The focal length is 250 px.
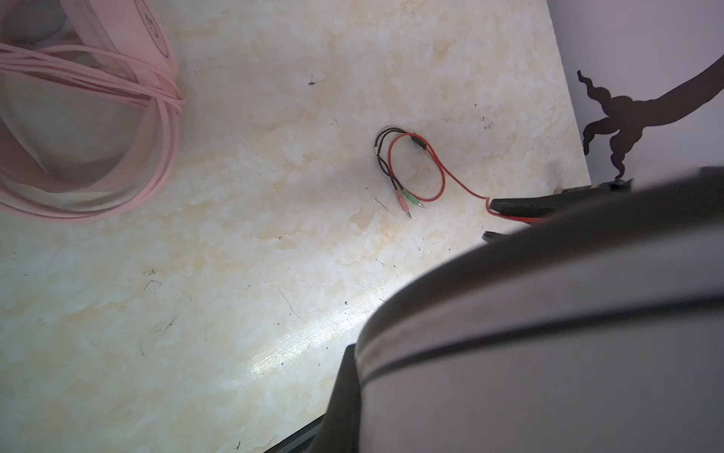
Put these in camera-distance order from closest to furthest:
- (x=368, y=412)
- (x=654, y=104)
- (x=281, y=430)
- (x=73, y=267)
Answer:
1. (x=368, y=412)
2. (x=73, y=267)
3. (x=281, y=430)
4. (x=654, y=104)

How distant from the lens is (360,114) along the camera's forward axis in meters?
0.383

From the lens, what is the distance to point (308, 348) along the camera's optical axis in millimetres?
339

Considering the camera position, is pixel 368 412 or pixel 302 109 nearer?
pixel 368 412

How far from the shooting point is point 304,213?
13.63 inches

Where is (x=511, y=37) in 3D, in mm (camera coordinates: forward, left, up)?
(508, -291, 334)

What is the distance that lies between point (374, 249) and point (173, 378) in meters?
0.277

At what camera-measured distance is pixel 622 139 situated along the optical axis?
56.1 cm

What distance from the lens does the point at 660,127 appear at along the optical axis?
507mm

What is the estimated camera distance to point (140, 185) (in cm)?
28.4

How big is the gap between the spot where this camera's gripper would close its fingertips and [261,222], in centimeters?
27.1

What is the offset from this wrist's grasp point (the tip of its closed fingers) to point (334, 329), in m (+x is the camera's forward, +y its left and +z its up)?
(0.259, 0.043, -0.098)

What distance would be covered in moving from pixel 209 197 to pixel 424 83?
36.3 centimetres

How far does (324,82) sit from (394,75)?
11.8cm

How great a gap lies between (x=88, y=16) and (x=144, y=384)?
1.079 ft

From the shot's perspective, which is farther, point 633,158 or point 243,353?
point 633,158

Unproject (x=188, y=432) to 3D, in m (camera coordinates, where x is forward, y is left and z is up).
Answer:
(0.288, 0.202, -0.231)

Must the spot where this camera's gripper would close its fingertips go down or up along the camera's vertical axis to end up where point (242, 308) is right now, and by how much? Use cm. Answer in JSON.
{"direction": "down", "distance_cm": 5.6}

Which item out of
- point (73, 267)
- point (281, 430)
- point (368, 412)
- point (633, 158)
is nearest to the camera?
point (368, 412)

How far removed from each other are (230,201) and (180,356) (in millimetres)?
174

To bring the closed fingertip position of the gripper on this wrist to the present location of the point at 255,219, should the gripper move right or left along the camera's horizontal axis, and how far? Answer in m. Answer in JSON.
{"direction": "left", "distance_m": 0.140}

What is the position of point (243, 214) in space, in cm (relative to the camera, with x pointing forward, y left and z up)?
(31.9, 15.5, 0.1)

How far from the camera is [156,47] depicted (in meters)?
0.236

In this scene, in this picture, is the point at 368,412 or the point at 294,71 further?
the point at 294,71

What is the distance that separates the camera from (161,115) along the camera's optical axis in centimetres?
25.0

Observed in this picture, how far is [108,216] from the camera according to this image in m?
0.270

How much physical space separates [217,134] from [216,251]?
13.5cm
